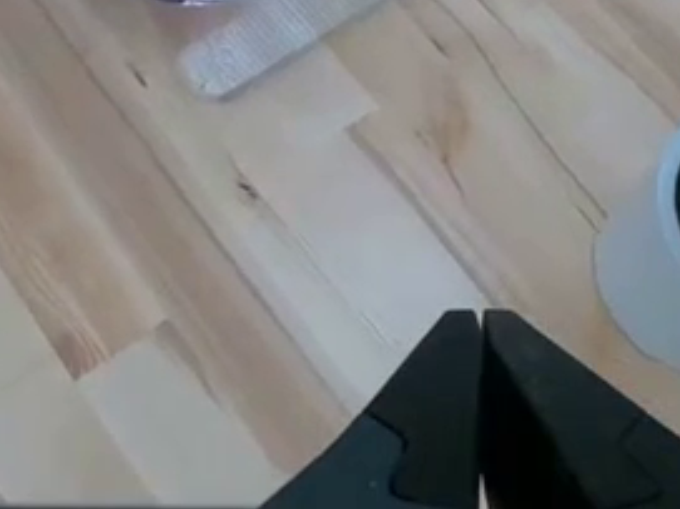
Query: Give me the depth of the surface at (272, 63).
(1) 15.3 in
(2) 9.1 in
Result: (1) 15.3 in
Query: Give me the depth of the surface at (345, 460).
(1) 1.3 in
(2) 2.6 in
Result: (2) 2.6 in
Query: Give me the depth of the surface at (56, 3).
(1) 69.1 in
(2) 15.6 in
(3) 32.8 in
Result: (2) 15.6 in
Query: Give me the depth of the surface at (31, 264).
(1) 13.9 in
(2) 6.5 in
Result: (1) 13.9 in
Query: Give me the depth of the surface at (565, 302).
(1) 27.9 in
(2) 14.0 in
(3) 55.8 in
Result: (2) 14.0 in
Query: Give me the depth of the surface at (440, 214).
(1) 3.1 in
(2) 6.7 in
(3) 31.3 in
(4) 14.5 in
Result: (4) 14.5 in
